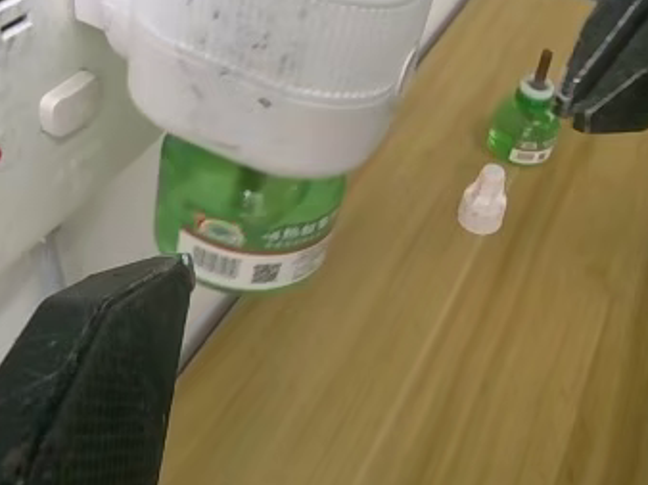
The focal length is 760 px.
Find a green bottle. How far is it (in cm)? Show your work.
Pixel: (255, 229)
Opposite edges: (157, 203), (327, 243)
Size in the image = √((327 - 157)² + (243 - 203)²) = 175 px
Real size ≈ 4.0 cm
Distance from the camera = focal length × real size / size in the image = 760 × 4.0 / 175 = 17.4 cm
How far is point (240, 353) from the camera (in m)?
0.378
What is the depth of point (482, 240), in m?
0.447
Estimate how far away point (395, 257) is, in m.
0.432
